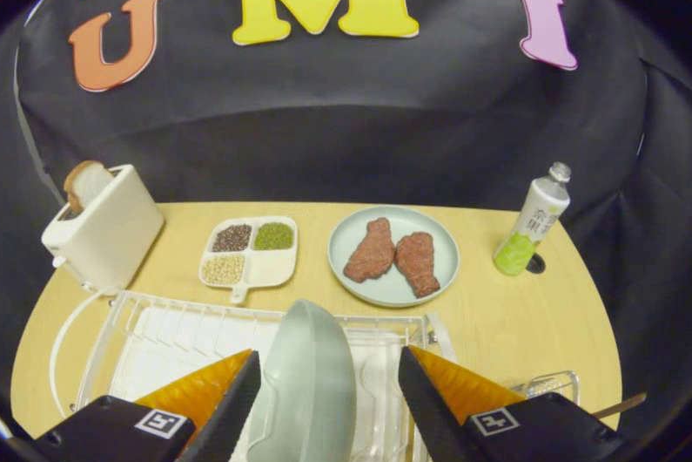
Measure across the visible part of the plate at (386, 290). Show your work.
Actual size: about 21.0 cm
Edges: (328, 256), (459, 256)
Size in the image = 459 - 328 = 131 px
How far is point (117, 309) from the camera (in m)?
0.295
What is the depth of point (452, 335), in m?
0.330
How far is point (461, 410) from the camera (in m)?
0.076
